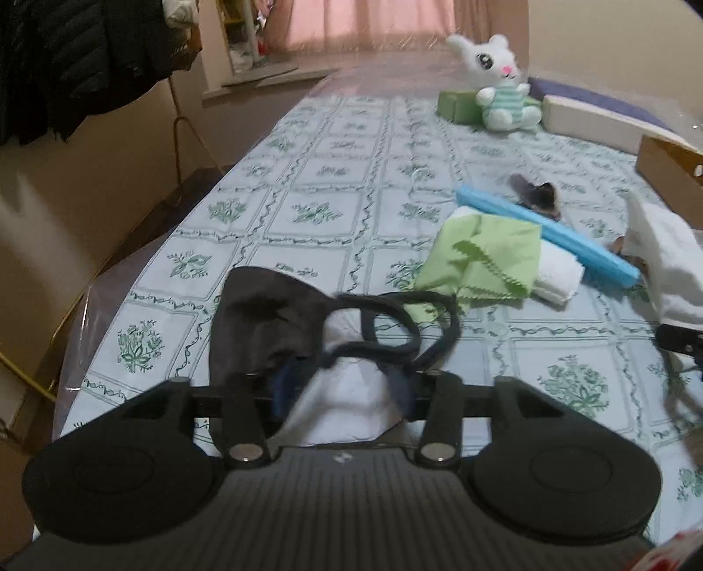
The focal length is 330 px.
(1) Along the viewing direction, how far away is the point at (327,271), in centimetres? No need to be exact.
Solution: 25
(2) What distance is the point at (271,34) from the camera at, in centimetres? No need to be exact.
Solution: 162
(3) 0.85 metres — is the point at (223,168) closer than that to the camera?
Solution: Nope
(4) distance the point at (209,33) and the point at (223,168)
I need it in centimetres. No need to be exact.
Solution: 73
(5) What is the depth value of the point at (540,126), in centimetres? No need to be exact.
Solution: 47
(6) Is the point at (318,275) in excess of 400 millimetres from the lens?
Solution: Nope
